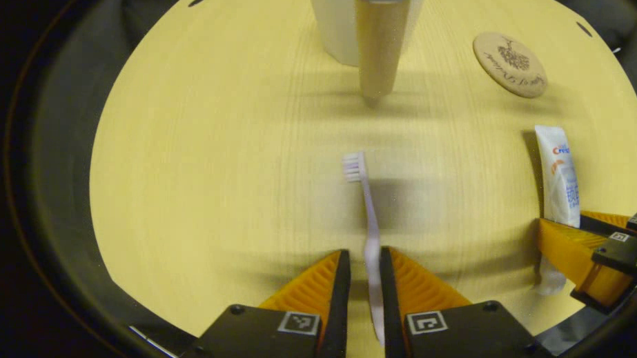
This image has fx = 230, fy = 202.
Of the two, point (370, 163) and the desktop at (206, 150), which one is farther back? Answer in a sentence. Of the pair point (370, 163) and the desktop at (206, 150), the one farther out is the desktop at (206, 150).
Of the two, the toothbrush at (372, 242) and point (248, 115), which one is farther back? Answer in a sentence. Of the pair the toothbrush at (372, 242) and point (248, 115), the one farther out is point (248, 115).
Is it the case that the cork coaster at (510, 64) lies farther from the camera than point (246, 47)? no
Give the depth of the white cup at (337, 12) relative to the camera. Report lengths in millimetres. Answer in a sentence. The camera sees the white cup at (337, 12) at a depth of 94 mm.
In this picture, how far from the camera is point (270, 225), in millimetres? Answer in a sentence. In this image, the depth of point (270, 225) is roughly 148 mm.
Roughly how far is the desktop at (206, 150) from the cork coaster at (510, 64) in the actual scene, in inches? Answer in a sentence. distance from the desktop at (206, 150) to the cork coaster at (510, 64) is roughly 11.1 in
